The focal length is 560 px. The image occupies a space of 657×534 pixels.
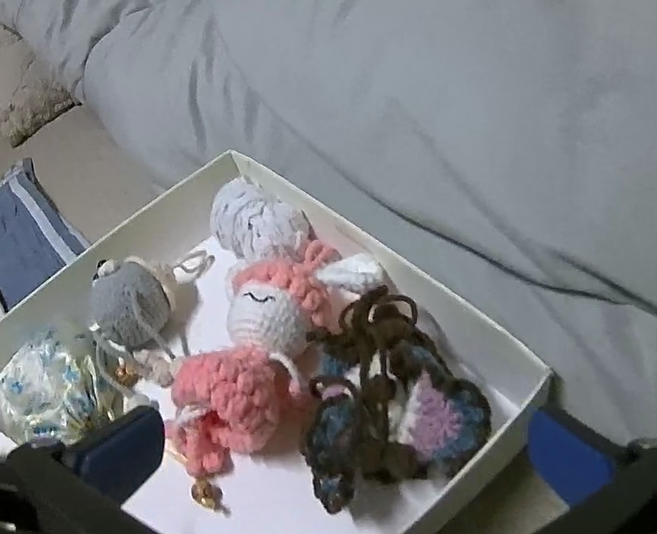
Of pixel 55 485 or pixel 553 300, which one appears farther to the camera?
pixel 553 300

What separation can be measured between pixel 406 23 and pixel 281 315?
17.0 centimetres

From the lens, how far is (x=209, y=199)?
1.294 ft

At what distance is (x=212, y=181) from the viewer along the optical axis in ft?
1.282

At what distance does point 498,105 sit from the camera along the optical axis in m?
0.233

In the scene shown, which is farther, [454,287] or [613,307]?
[454,287]

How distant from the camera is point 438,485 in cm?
24.2

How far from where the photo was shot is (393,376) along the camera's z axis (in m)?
0.231

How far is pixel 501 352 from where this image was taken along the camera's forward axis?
0.235 m

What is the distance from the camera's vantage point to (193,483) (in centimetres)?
27.3

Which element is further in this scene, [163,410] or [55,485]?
[163,410]

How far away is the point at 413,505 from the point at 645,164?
0.177 meters

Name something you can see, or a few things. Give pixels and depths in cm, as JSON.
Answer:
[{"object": "white tray", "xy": [529, 390], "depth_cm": 22.6}]

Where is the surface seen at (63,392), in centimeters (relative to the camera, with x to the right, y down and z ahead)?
(-15.5, 7.3, 29.8)

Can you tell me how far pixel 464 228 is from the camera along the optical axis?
0.243m

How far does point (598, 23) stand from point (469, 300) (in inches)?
5.92

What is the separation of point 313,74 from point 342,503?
0.240 meters

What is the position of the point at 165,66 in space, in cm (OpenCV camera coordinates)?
(-14.5, -17.6, 46.0)
